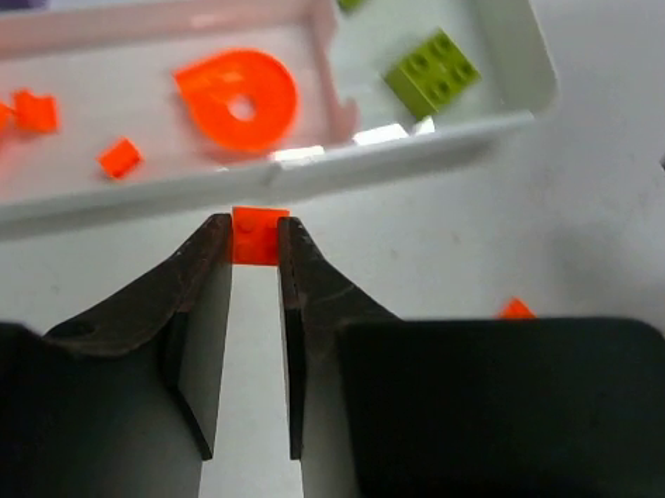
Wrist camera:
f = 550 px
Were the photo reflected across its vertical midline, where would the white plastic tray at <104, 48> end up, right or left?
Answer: Right.
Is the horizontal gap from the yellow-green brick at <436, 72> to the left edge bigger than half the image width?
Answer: Yes.
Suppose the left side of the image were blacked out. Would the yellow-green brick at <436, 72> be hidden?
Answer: No.
